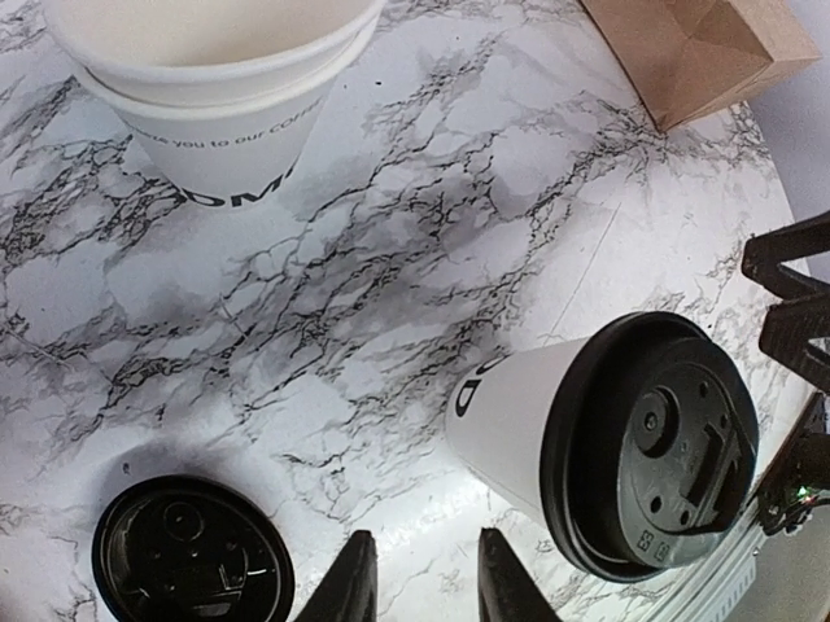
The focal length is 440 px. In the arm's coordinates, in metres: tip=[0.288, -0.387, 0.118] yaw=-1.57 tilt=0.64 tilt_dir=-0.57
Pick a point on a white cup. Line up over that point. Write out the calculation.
White cup: at (169, 52)
Spot straight below the gripper: (340, 458)
Gap right in the image ≈ -0.060 m
Gap up in the image ≈ 0.104 m
Image right, in the arm's axes = (cos(yaw), sin(yaw)) = (cos(-1.57), sin(-1.57)) = (0.001, -1.000)
Image up, in the arm's axes = (-sin(yaw), cos(yaw)) = (1.000, 0.001)
Move = gap right * image right + gap up * image up = -0.060 * (0.001, -1.000) + 0.104 * (1.000, 0.001) = (0.104, 0.060) m
Goal = tip + move = (0.288, -0.387) + (0.104, 0.060) = (0.392, -0.327) m
Distance to move = sqrt(0.104^2 + 0.060^2) = 0.120 m
Lined up before moving (within 0.02 m)? 0.120 >= 0.02, so no
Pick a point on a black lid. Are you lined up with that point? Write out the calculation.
Black lid: at (186, 550)
Spot straight below the gripper: (340, 458)
Gap right in the image ≈ -0.075 m
Gap up in the image ≈ -0.042 m
Image right, in the arm's axes = (cos(yaw), sin(yaw)) = (cos(-1.57), sin(-1.57)) = (0.001, -1.000)
Image up, in the arm's axes = (-sin(yaw), cos(yaw)) = (1.000, 0.001)
Move = gap right * image right + gap up * image up = -0.075 * (0.001, -1.000) + (-0.042) * (1.000, 0.001) = (-0.042, 0.075) m
Goal = tip + move = (0.288, -0.387) + (-0.042, 0.075) = (0.246, -0.312) m
Distance to move = sqrt((-0.042)^2 + 0.075^2) = 0.086 m
Lined up (within 0.02 m)? 0.086 >= 0.02, so no
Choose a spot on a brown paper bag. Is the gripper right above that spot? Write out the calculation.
Brown paper bag: at (695, 57)
Spot straight below the gripper: (340, 458)
Gap right in the image ≈ 0.240 m
Gap up in the image ≈ 0.260 m
Image right, in the arm's axes = (cos(yaw), sin(yaw)) = (cos(-1.57), sin(-1.57)) = (0.001, -1.000)
Image up, in the arm's axes = (-sin(yaw), cos(yaw)) = (1.000, 0.001)
Move = gap right * image right + gap up * image up = 0.240 * (0.001, -1.000) + 0.260 * (1.000, 0.001) = (0.260, -0.240) m
Goal = tip + move = (0.288, -0.387) + (0.260, -0.240) = (0.548, -0.627) m
Distance to move = sqrt(0.260^2 + (-0.240)^2) = 0.354 m
Lined up (within 0.02 m)? 0.354 >= 0.02, so no
